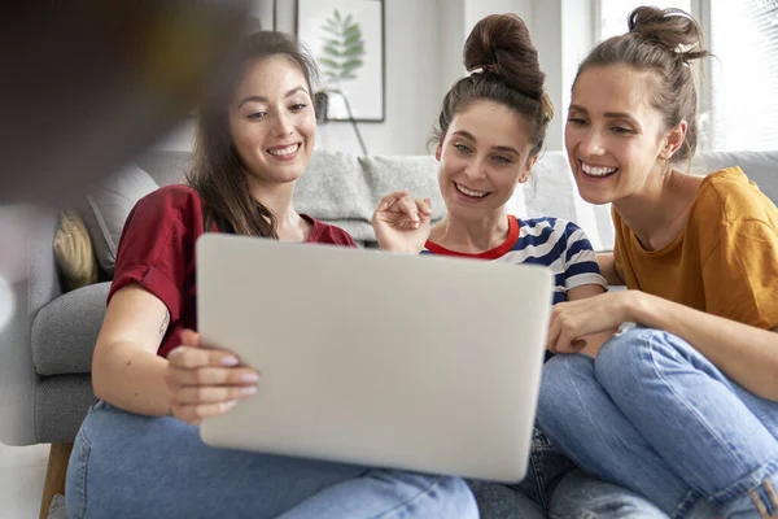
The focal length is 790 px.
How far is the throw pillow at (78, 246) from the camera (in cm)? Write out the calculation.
Edges: (62, 212), (84, 286)
Real size ~ 19.8 cm
Size in the image = sqrt((84 - 62)**2 + (286 - 212)**2) = 77 px
Distance = focal length * real size / size in the image = 790 * 19.8 / 77 = 203.1 cm
